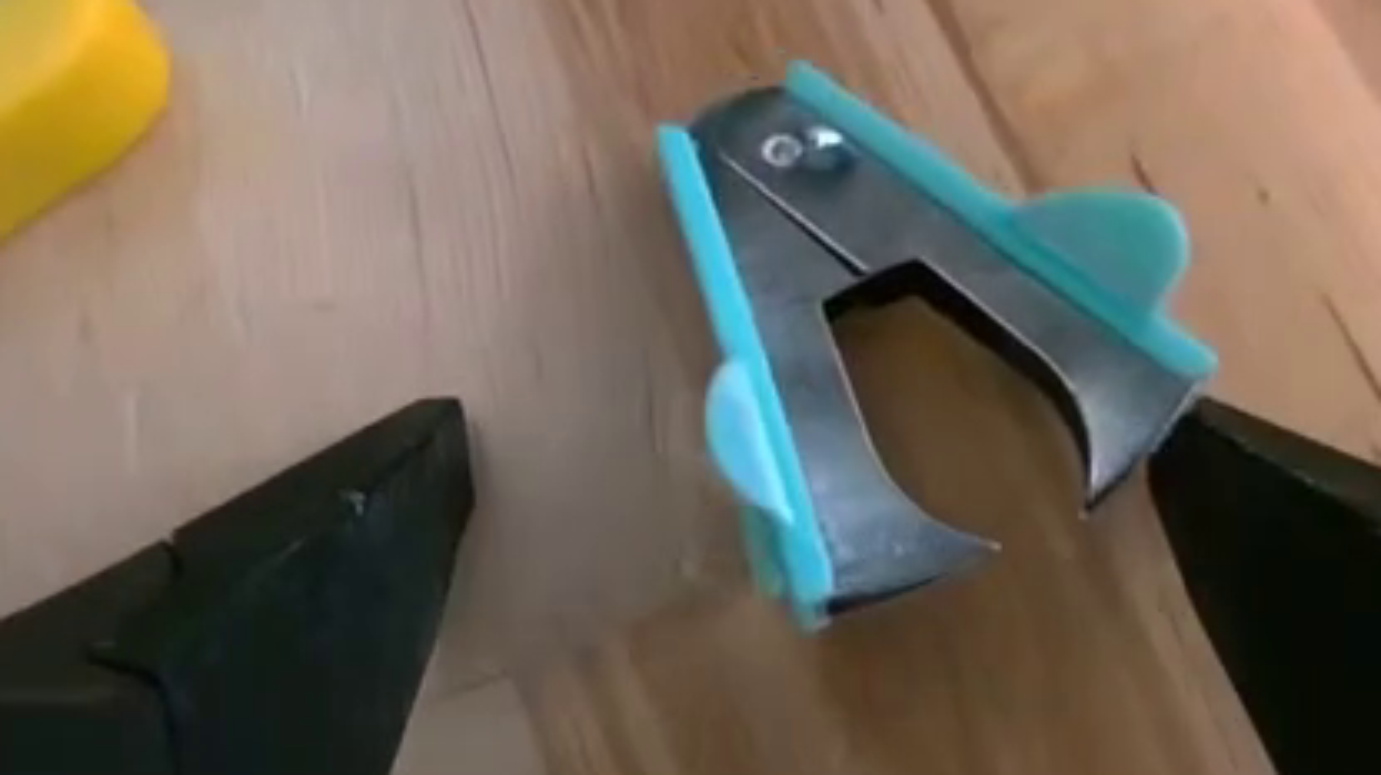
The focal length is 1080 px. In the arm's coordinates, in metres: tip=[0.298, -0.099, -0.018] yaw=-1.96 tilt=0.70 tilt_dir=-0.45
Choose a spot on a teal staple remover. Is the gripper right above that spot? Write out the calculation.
Teal staple remover: at (800, 294)
Going straight down, the gripper lands at: (828, 437)
Offset right in the image ≈ -0.004 m
Offset up in the image ≈ 0.010 m
Image right, in the arm's axes = (cos(yaw), sin(yaw)) = (cos(-1.96), sin(-1.96)) = (-0.379, -0.925)
Image up, in the arm's axes = (-sin(yaw), cos(yaw)) = (0.925, -0.379)
Move = offset right × image right + offset up × image up = -0.004 × (-0.379, -0.925) + 0.010 × (0.925, -0.379) = (0.011, 0.000) m
New position = tip + move = (0.298, -0.099) + (0.011, 0.000) = (0.309, -0.099) m
Length of the move = √(0.011² + 0.000²) = 0.011 m
Lined up (within 0.02 m)? 0.011 < 0.02, so yes
